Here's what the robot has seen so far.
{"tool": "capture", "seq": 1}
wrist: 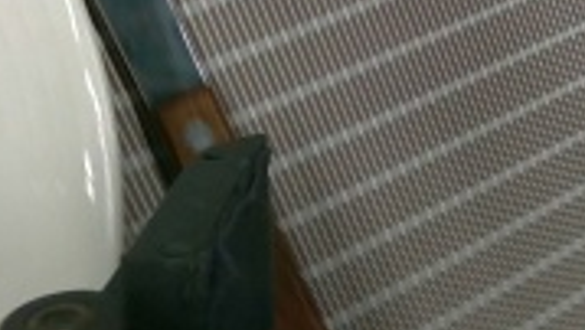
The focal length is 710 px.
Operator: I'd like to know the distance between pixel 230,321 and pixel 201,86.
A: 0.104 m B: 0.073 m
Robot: B
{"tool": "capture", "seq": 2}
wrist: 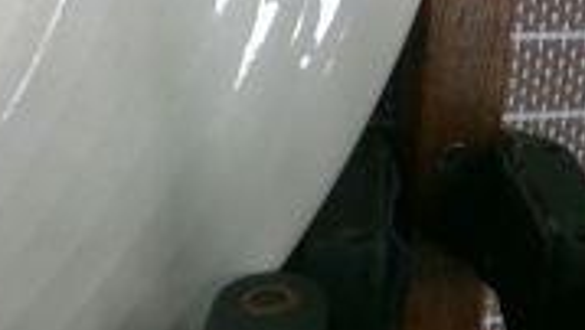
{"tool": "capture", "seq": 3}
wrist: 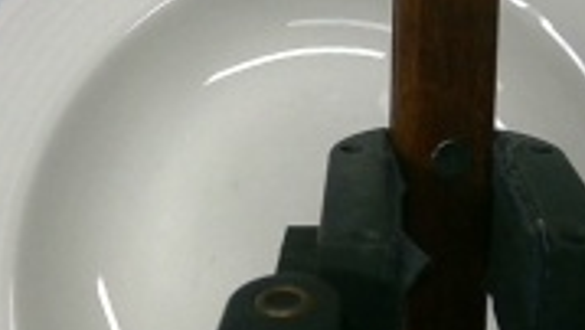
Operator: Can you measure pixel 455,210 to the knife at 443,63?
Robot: 0.019 m
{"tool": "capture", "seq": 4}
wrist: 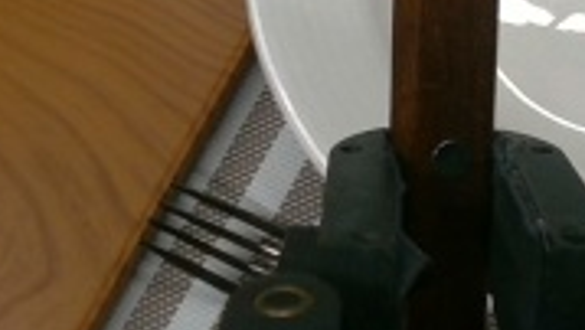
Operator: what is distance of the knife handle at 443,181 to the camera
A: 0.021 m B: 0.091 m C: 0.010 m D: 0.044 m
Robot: B
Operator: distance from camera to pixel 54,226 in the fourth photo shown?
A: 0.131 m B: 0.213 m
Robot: B
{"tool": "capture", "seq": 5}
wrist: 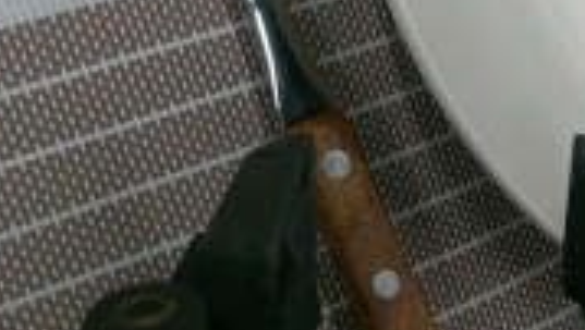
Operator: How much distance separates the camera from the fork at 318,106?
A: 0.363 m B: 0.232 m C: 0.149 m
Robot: C
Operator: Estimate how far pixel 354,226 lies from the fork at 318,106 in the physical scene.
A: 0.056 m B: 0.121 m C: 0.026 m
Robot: C
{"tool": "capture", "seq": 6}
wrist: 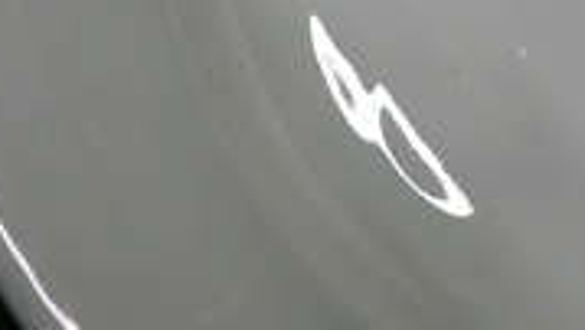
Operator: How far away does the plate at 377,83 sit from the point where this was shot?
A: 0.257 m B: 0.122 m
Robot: B
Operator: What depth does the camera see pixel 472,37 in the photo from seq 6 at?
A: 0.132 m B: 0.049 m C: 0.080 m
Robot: A
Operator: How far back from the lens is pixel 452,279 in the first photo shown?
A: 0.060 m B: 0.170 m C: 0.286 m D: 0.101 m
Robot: B
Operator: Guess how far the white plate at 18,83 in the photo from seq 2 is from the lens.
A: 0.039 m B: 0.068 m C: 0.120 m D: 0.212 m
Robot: B
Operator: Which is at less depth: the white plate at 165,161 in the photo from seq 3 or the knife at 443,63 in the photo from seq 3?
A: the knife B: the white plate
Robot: A
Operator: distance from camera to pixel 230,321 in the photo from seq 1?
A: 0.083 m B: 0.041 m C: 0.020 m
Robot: A
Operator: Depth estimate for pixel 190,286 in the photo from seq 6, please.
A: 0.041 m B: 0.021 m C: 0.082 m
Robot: C
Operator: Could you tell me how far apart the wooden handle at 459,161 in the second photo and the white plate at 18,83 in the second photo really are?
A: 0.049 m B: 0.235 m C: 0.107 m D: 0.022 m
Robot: A
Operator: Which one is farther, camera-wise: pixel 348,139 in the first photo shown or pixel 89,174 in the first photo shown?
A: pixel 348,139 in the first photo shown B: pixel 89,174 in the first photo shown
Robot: A
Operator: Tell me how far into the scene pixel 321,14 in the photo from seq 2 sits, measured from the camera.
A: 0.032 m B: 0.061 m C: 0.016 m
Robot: B
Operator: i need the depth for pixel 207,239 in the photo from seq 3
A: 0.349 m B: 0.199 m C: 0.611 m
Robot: B
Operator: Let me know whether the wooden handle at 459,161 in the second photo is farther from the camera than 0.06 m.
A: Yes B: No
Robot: A
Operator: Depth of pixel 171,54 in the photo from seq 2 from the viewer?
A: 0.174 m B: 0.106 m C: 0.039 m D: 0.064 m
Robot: D
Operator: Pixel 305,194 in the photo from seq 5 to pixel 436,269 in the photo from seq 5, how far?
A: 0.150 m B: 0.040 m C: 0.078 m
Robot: C
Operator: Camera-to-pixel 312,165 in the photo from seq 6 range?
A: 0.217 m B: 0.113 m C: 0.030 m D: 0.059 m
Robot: B
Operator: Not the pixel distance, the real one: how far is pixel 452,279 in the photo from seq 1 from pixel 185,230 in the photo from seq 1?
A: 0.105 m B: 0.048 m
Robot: A
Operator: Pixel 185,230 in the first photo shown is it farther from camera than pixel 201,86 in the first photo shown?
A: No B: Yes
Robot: A
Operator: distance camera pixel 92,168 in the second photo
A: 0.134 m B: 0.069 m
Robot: B
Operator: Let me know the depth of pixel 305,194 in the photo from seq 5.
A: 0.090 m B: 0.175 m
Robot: A
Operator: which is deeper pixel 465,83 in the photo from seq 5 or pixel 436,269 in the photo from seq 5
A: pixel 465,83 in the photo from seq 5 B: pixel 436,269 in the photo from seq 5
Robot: B
